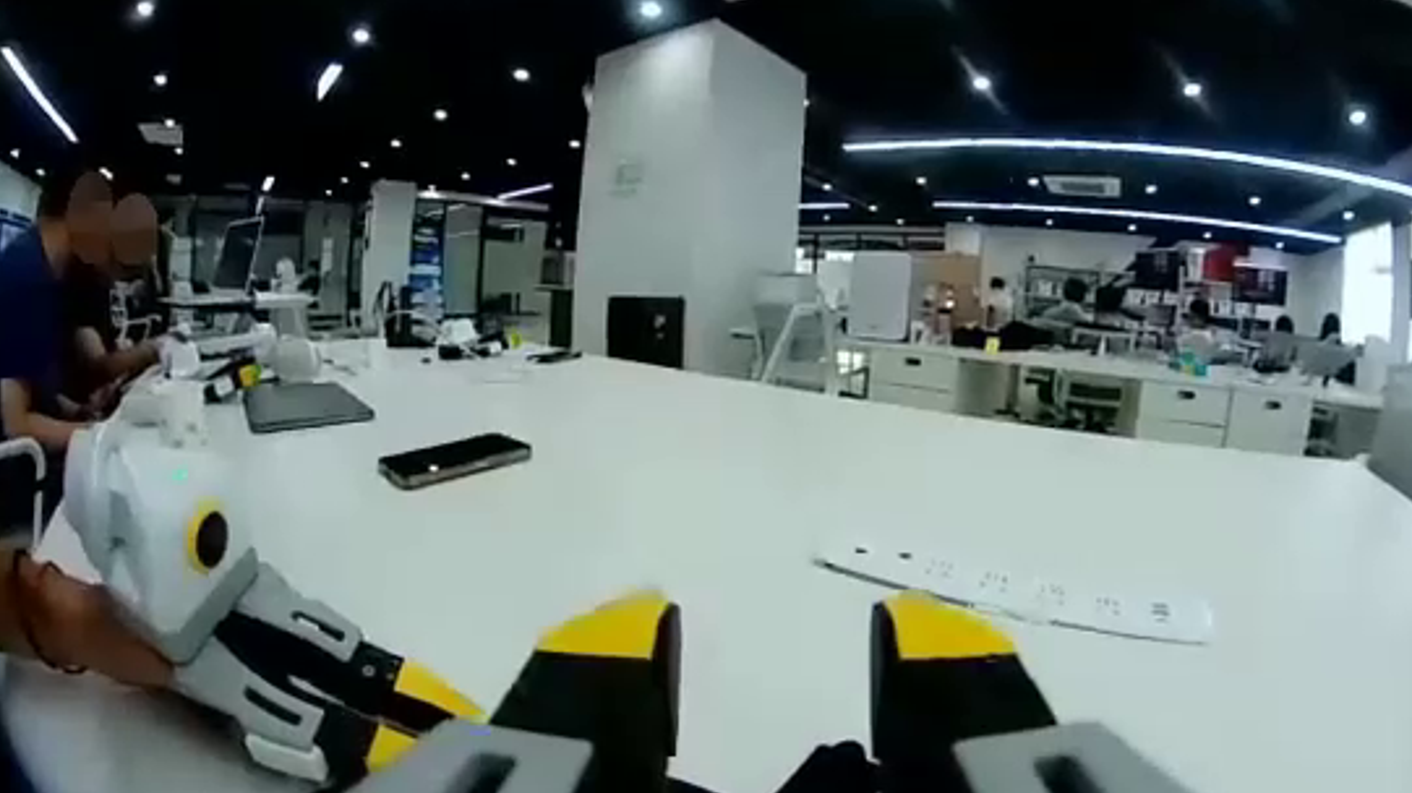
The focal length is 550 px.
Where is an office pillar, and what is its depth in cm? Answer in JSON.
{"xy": [685, 194], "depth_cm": 264.5}
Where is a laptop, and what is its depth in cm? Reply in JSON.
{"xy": [306, 408], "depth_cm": 54.7}
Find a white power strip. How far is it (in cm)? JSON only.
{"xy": [1024, 590], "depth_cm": 31.9}
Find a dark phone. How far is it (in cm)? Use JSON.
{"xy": [452, 460], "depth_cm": 46.8}
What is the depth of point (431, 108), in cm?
389.1
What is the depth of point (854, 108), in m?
4.304
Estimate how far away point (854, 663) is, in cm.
25.2
